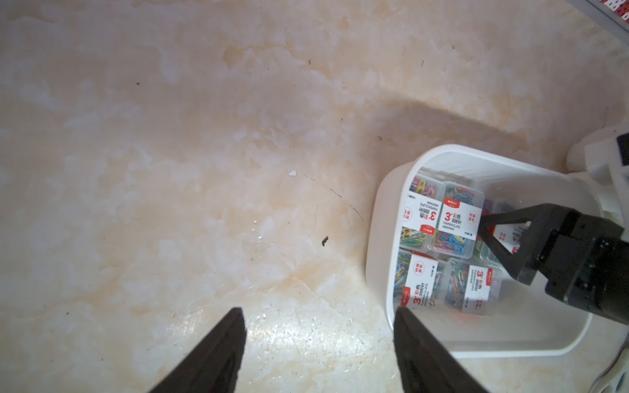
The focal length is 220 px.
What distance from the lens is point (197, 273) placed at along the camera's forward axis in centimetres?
19.4

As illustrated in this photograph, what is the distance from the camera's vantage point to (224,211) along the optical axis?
198 millimetres

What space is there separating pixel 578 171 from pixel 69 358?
1.865 feet

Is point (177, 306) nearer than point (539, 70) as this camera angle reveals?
Yes

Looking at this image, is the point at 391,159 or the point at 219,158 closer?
the point at 219,158

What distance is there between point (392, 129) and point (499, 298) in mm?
239

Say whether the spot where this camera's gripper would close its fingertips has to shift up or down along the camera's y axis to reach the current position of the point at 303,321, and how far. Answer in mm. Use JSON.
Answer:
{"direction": "down", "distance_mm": 68}

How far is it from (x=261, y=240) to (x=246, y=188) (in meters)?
0.05

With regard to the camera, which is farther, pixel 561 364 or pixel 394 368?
pixel 561 364

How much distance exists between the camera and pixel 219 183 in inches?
7.72

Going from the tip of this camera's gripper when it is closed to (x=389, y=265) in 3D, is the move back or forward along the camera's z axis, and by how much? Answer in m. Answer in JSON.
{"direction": "forward", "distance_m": 0.072}

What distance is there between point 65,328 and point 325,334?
8.43 inches

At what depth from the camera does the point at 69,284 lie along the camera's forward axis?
0.562 ft

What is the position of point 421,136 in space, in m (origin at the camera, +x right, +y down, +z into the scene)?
(0.117, -0.061, 0.247)

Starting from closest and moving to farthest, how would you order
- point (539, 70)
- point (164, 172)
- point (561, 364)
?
point (164, 172) < point (539, 70) < point (561, 364)

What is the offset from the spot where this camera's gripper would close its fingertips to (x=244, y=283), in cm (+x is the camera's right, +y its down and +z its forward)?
(-6.7, 2.6, 10.8)

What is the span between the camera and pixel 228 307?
0.20 metres

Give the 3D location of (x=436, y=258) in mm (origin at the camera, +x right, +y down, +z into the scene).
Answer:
(126, 63, 234)

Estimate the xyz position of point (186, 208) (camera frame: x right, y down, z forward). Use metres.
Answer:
(-0.112, 0.011, 0.190)

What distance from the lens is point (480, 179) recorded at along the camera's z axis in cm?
25.3

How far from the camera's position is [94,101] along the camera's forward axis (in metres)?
0.17

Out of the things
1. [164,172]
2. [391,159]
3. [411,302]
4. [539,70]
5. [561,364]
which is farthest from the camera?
[561,364]

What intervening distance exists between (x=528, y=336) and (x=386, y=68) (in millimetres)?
299

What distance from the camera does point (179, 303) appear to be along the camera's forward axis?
19.0 cm

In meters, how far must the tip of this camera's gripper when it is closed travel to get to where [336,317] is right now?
0.15

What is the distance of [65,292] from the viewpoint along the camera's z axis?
0.560ft

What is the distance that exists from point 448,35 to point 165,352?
0.41 meters
